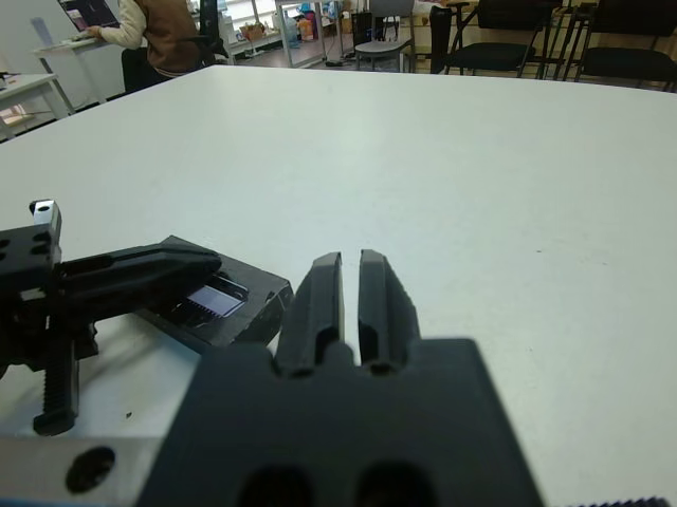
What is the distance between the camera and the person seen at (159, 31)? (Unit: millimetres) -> 1736 mm
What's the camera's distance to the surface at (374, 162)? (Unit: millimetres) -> 347 mm
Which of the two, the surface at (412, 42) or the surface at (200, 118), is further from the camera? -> The surface at (412, 42)
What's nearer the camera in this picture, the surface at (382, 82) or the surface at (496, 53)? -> The surface at (382, 82)
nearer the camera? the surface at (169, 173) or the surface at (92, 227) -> The surface at (92, 227)
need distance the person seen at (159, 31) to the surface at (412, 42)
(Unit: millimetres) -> 1751 mm
